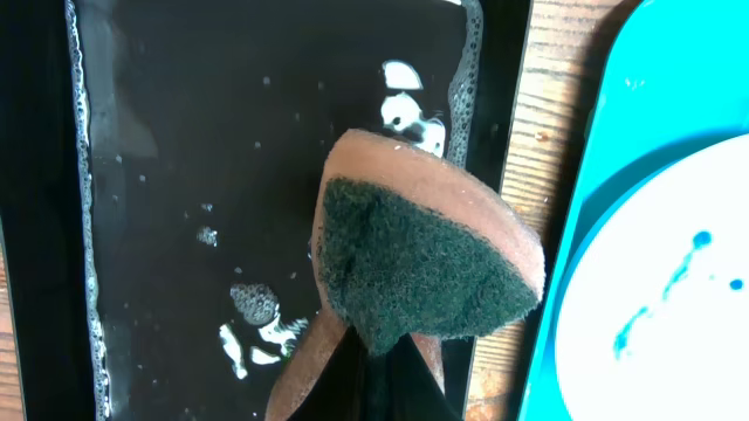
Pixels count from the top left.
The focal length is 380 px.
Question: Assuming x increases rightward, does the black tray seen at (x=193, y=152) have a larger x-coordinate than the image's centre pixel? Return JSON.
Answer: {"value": "no"}

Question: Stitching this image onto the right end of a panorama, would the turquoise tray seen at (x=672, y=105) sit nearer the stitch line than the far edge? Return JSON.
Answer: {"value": "no"}

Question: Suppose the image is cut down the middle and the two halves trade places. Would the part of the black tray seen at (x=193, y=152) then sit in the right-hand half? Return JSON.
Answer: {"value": "yes"}

